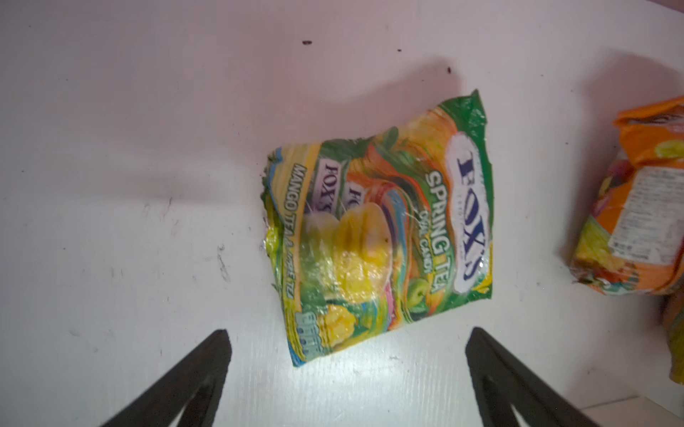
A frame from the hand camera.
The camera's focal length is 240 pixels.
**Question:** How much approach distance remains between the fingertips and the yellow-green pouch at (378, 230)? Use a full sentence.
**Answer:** Ignoring sideways offset, the yellow-green pouch at (378, 230) is ahead of the fingertips along the gripper's pointing direction by 0.043 meters.

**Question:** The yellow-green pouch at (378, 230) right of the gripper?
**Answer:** Yes.

